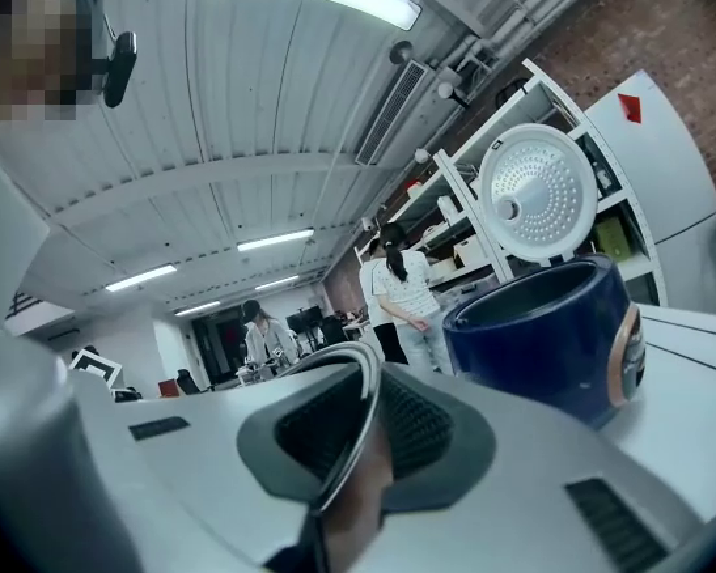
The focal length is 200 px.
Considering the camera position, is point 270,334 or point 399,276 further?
point 270,334

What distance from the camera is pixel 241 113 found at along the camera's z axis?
46.26 inches

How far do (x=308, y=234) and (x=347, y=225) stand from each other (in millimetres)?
1439

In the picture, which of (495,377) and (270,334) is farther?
(270,334)

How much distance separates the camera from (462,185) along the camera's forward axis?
1291 millimetres

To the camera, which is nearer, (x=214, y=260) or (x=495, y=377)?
(x=495, y=377)

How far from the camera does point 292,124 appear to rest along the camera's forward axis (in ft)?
4.930

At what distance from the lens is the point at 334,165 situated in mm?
2035

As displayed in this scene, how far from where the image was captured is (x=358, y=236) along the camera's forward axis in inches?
159.99

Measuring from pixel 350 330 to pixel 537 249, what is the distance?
4872mm

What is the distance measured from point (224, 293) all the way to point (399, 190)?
464.9 centimetres

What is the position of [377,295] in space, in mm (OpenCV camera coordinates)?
(133, 59, 1341)

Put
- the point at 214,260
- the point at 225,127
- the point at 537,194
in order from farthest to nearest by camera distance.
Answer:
the point at 214,260 → the point at 225,127 → the point at 537,194

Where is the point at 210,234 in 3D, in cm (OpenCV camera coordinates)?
(-227.9, -74.6, 259.3)

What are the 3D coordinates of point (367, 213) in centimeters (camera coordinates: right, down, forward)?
(16.6, -136.4, 354.8)

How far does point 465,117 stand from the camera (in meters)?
1.463

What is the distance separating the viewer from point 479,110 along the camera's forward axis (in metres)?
1.316

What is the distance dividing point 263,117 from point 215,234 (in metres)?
2.037

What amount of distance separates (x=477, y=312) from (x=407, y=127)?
2119 millimetres

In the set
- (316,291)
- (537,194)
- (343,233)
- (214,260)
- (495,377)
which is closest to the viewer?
(495,377)

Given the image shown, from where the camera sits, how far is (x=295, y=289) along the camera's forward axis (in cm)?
559.6

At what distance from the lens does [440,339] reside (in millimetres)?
1230

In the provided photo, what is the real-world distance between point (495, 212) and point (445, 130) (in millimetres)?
2090
